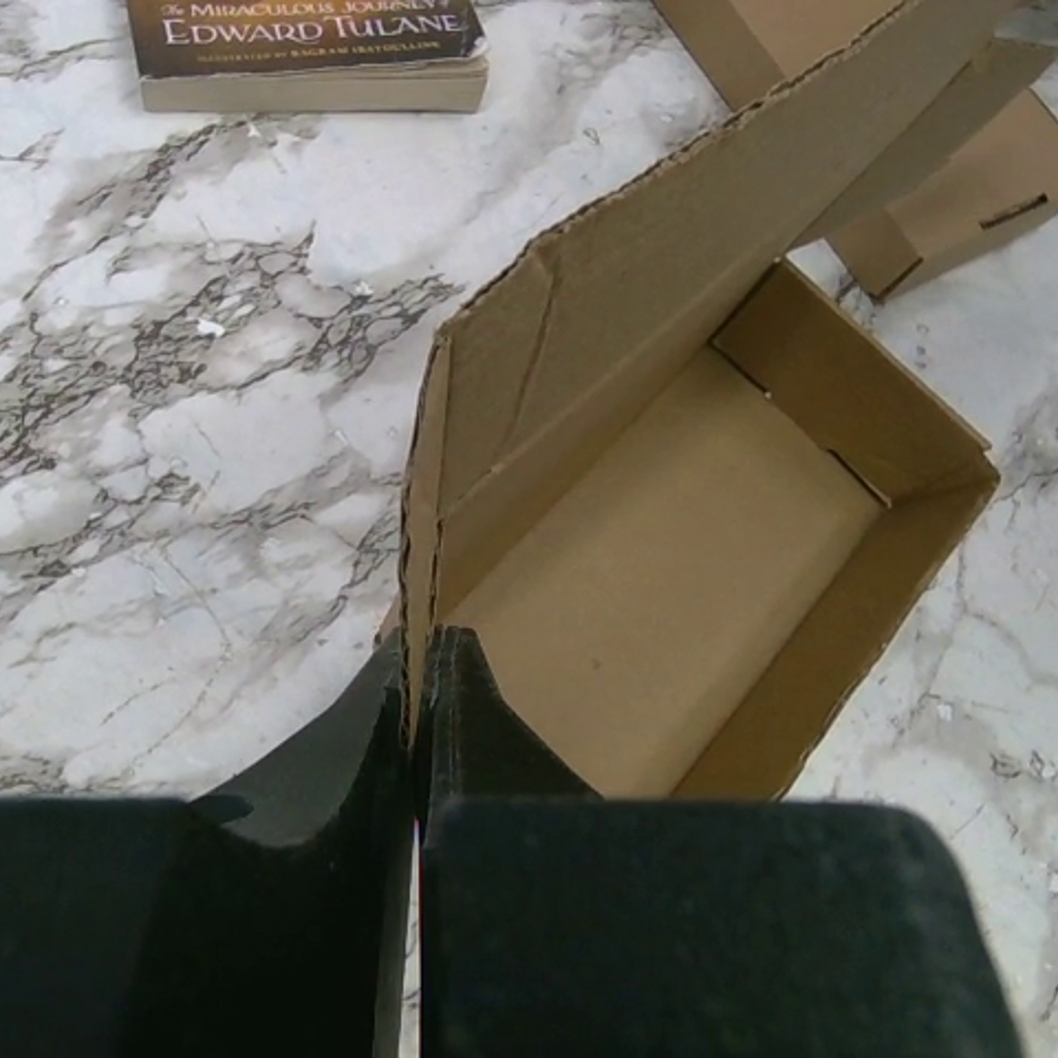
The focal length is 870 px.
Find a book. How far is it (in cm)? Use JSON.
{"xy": [314, 54], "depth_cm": 31.1}
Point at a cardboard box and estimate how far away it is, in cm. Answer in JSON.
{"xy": [686, 497], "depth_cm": 30.0}
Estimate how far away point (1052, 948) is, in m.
0.289
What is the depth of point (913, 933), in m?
0.030
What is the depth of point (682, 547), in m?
0.294
